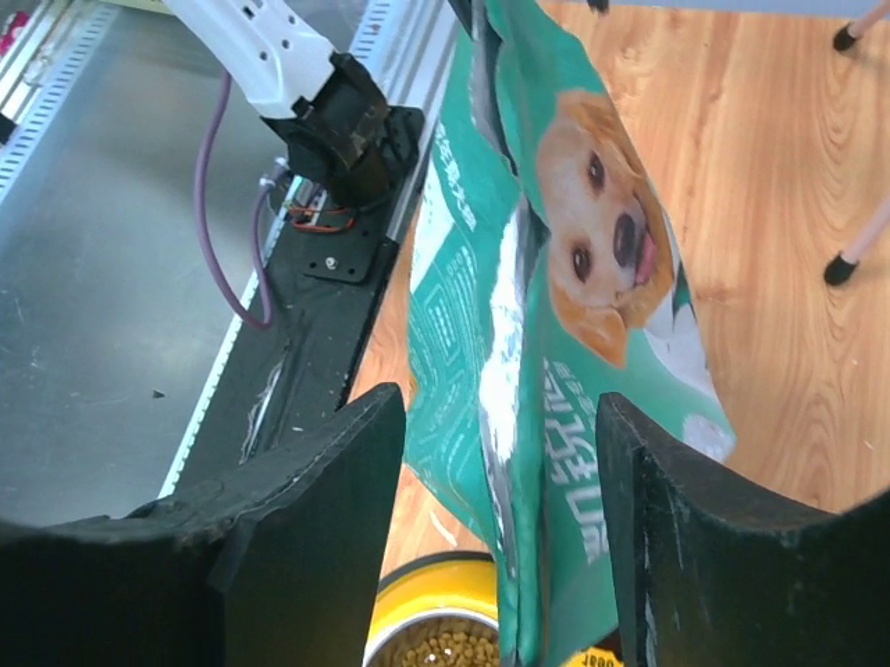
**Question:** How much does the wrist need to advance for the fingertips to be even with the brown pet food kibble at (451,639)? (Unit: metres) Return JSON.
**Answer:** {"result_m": 0.016}

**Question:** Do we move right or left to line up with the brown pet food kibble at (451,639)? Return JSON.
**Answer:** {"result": "left"}

